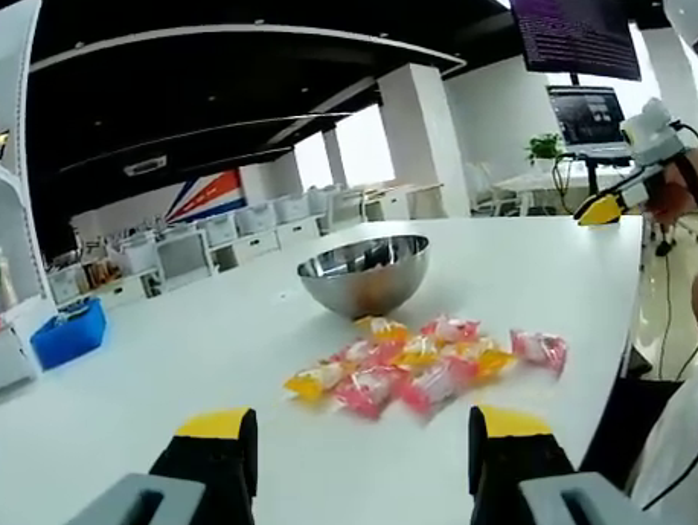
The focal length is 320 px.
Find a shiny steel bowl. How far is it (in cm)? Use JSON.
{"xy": [366, 290], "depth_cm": 39.4}
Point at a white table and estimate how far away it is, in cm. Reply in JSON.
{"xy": [165, 374], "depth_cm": 39.8}
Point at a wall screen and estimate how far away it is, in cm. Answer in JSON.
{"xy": [572, 28], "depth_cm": 66.9}
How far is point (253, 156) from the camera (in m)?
6.049
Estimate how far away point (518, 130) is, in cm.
417.3
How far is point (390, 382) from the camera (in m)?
0.276
